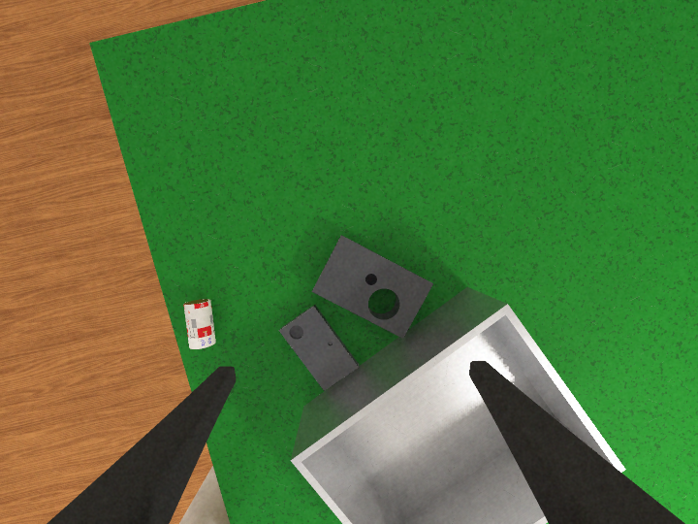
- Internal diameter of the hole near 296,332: 20 millimetres
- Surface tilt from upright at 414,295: 90 deg
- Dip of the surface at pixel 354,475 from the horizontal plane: 90 deg
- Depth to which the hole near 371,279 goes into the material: 26 millimetres
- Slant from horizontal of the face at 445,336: 90 deg
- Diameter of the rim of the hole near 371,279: 15 millimetres
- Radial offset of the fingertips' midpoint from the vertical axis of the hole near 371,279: 31 millimetres
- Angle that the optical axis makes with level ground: 85 deg
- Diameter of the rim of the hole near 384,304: 42 millimetres
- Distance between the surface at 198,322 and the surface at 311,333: 150 millimetres
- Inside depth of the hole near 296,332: 7 millimetres
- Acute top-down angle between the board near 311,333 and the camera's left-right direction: 55 deg
